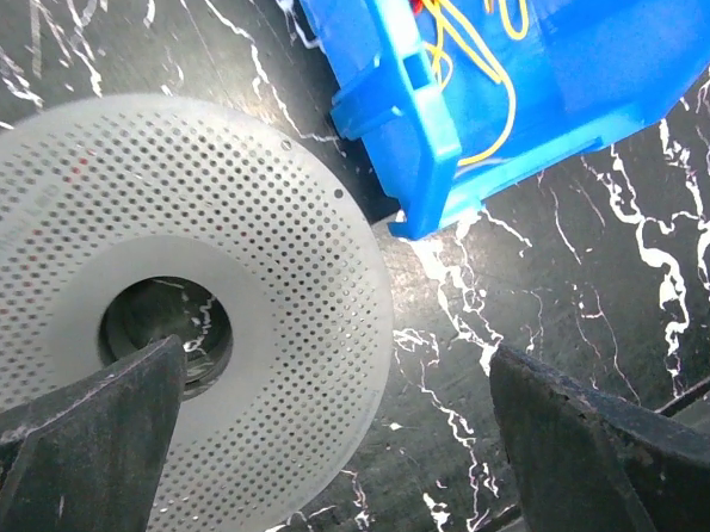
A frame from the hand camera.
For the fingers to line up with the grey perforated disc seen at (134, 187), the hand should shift 79 millimetres left.
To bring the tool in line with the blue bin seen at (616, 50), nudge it right.
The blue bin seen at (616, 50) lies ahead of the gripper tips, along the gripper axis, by 176 millimetres.
